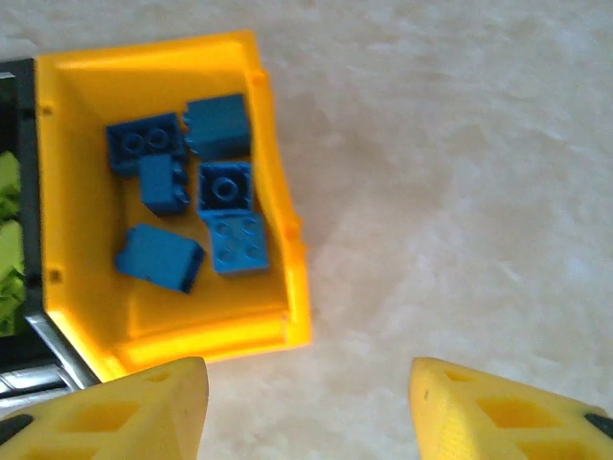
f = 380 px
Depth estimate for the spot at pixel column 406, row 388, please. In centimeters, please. 24.7 cm
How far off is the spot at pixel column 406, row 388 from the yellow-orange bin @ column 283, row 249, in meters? 0.133 m
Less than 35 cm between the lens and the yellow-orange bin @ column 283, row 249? Yes
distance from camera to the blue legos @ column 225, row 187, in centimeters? 23.3 cm
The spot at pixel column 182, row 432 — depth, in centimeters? 7.6 cm
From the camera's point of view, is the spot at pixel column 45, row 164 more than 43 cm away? No
